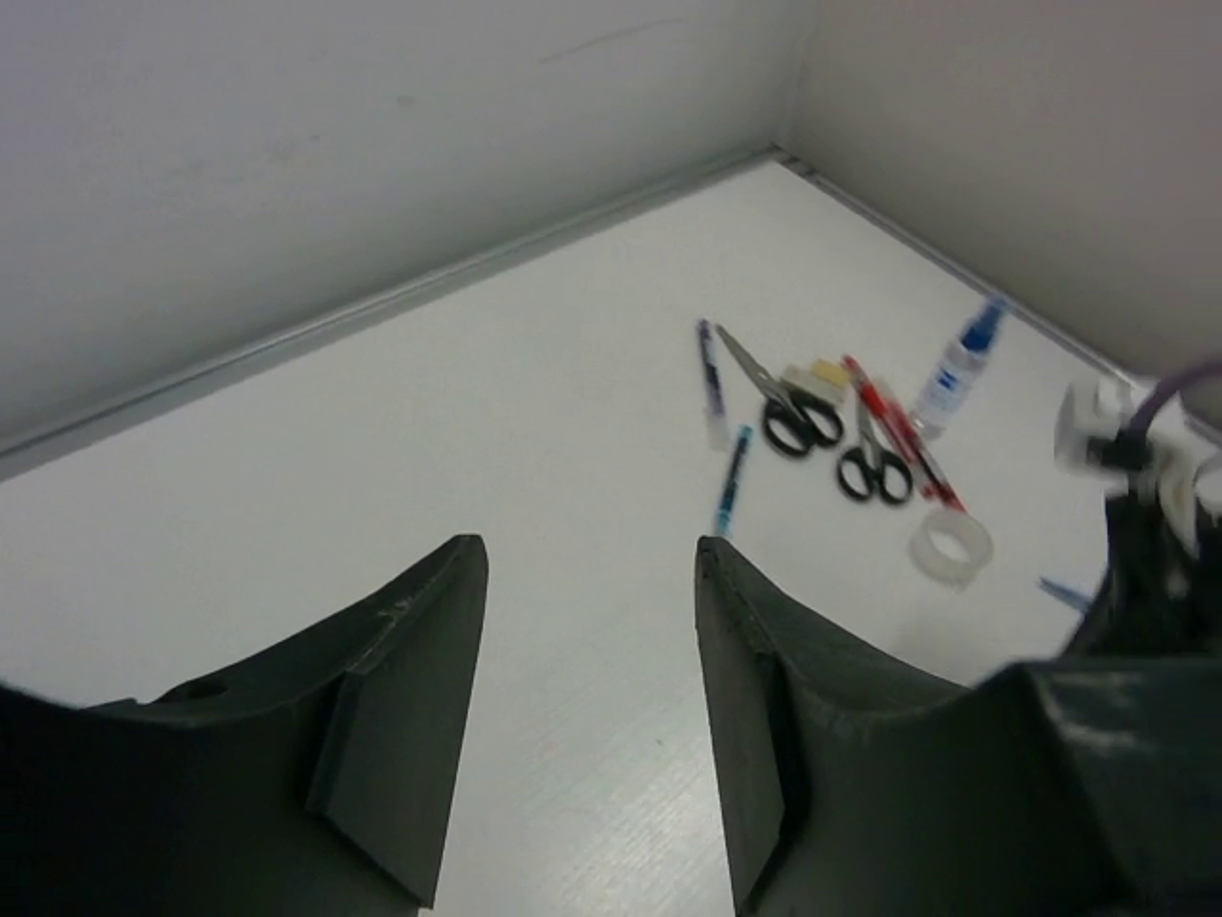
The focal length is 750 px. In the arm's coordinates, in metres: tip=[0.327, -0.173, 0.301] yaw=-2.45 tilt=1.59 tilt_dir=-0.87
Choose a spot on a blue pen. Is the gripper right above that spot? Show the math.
Blue pen: at (745, 430)
Spot straight below the gripper: (556, 881)
Offset right in the image ≈ 0.131 m
Offset up in the image ≈ 0.315 m
Image right, in the arm's axes = (cos(yaw), sin(yaw)) = (cos(-2.45), sin(-2.45)) = (-0.770, -0.638)
Image up, in the arm's axes = (-sin(yaw), cos(yaw)) = (0.638, -0.770)
Move = offset right · image right + offset up · image up = 0.131 · (-0.770, -0.638) + 0.315 · (0.638, -0.770) = (0.100, -0.326) m
Target = tip + move = (0.327, -0.173) + (0.100, -0.326) = (0.427, -0.499) m
Length of the move = √(0.100² + (-0.326)²) = 0.341 m
Lined up (within 0.02 m)? 0.341 ≥ 0.02, so no
